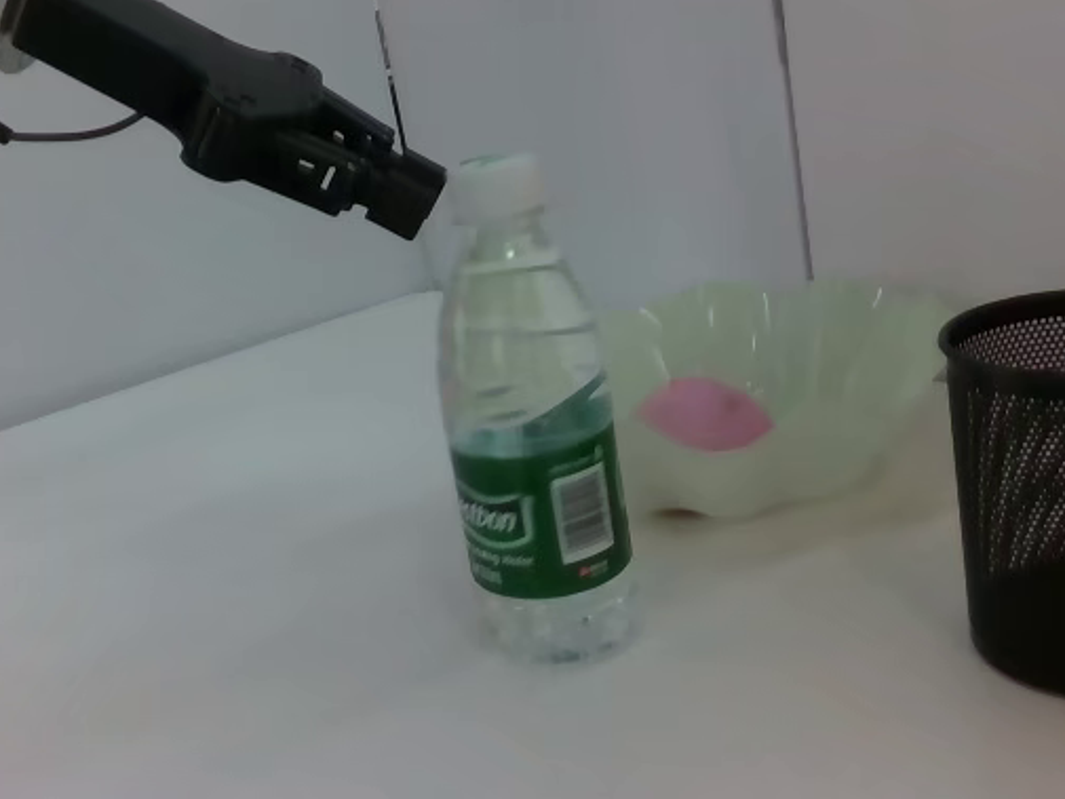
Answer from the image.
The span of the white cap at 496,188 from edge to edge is 2.1 cm.
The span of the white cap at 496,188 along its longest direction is 3.1 cm.
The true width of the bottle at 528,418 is 5.7 cm.
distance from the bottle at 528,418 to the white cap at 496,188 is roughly 7.7 cm
